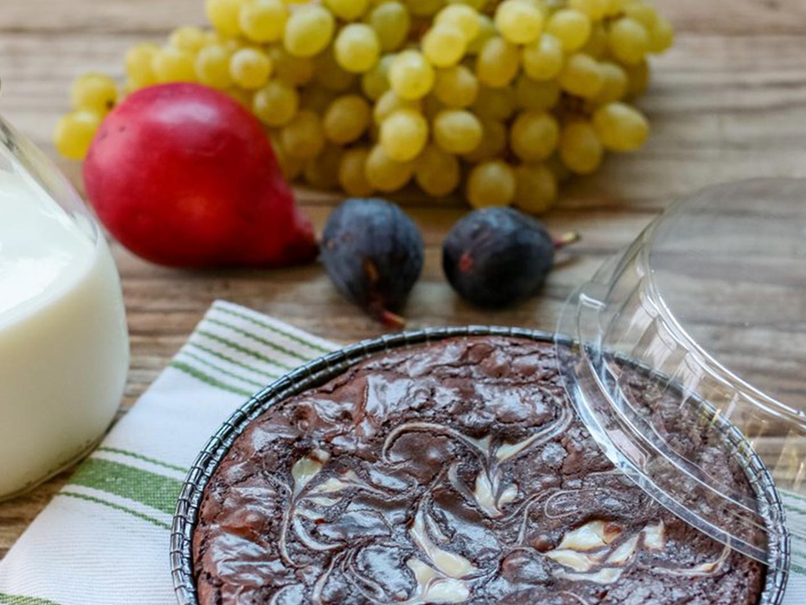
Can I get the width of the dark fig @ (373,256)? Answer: 3.5 cm
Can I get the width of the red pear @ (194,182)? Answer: 6.3 cm
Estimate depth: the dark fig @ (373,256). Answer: 67.9 cm
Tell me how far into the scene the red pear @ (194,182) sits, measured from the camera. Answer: 69.2 cm
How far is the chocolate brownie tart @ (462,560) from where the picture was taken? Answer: 56.4 cm
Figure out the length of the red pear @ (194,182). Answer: 8.9 cm
